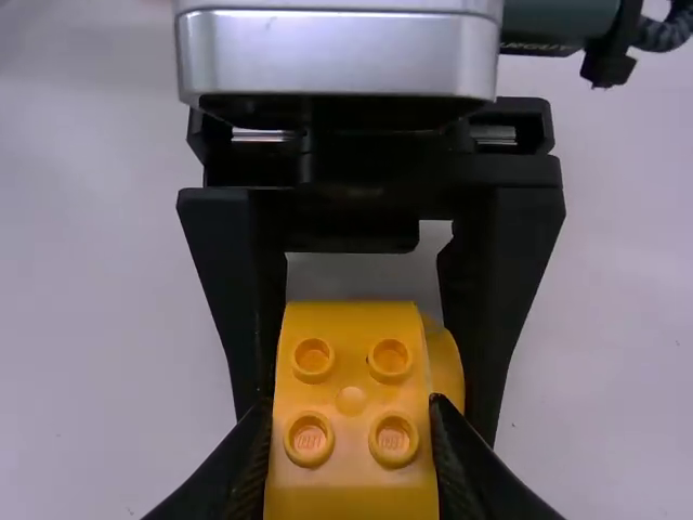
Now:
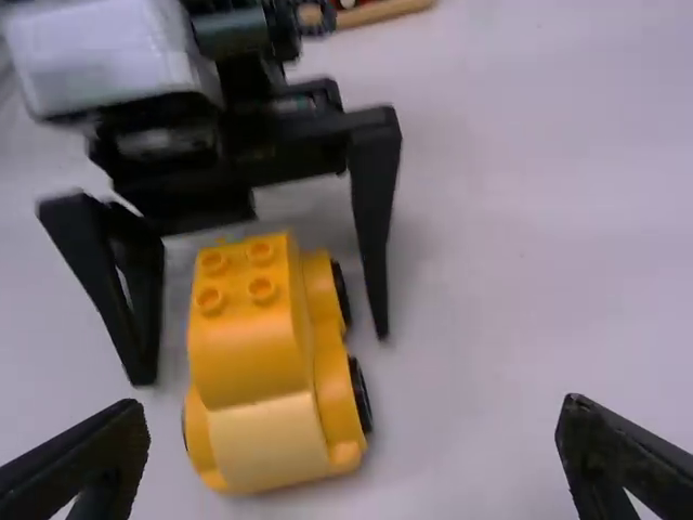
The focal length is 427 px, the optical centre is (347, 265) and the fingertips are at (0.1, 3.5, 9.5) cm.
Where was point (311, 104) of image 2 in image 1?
[511, 133]
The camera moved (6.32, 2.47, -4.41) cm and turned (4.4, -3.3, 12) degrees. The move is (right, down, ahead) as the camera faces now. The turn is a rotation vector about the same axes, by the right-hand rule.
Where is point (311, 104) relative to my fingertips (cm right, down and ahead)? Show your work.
In image 1: (511, 133)
Lens distortion: small
Without the rotation = (511, 133) rotated by (-4.4, 3.3, -12) degrees = (508, 132)
Shift in x = 508 - 311 = 197 px
Pixels from centre = 508 - 347 = 161 px
Depth = (focal length * move right - pixels from centre * move ahead) / shift = (427 * 6.32 - 161 * (-4.41)) / 197 = (2698.64 - (-710.01)) / 197 = 3408.65 / 197 = 17.3 cm
Right of the camera = (x - centre x) * depth / focal length = (311 - 347) * 17.3 / 427 = -1.5 cm
Down from the camera = (y - centre y) * depth / focal length = (104 - 265) * 17.3 / 427 = -6.5 cm
Offset = (right, down, depth) - fingertips = (-1.5, -6.5, 17.3) - (0.1, 3.5, 9.5) = (-1.6, -10.0, 7.8) cm
Between the fingers? no
